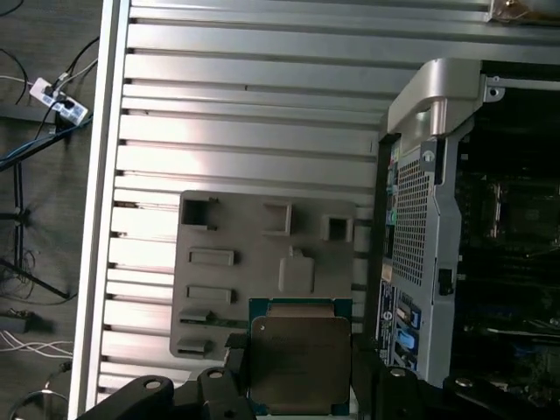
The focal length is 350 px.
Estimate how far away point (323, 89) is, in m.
0.431
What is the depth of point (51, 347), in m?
1.291
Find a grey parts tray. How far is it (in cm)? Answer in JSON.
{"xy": [246, 245], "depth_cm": 42.6}
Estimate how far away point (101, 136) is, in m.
0.441
